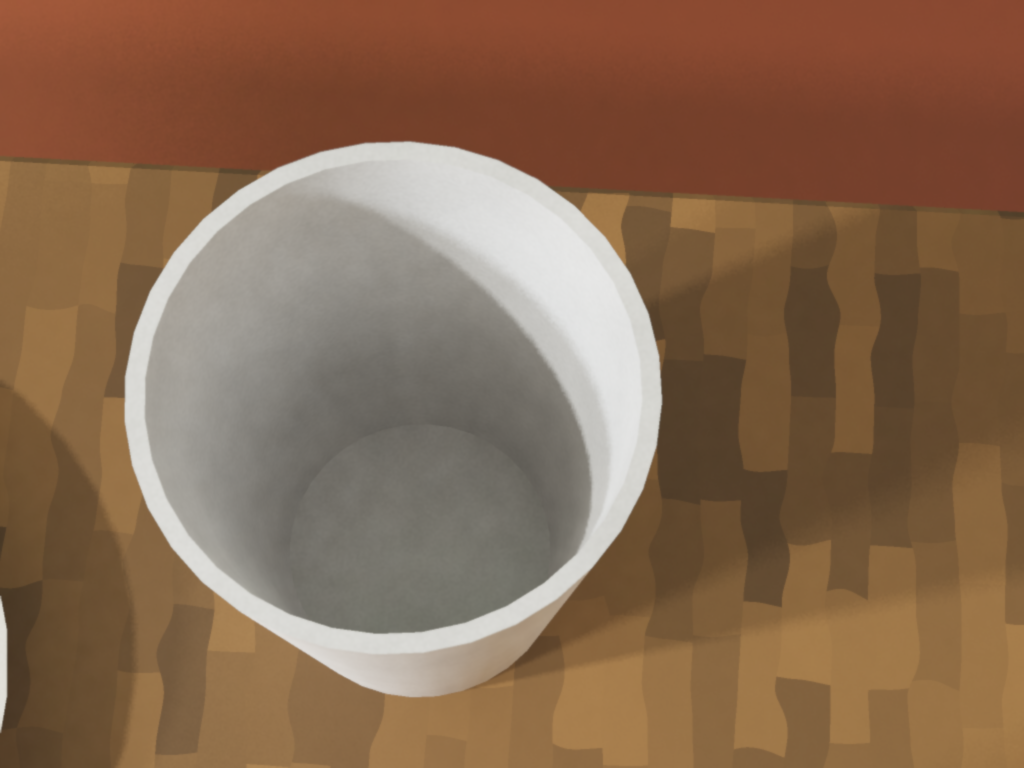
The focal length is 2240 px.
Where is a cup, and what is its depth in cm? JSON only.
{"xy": [394, 409], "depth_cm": 44.4}
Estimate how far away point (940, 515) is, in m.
0.450
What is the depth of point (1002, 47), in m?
1.205
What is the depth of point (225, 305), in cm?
36.9
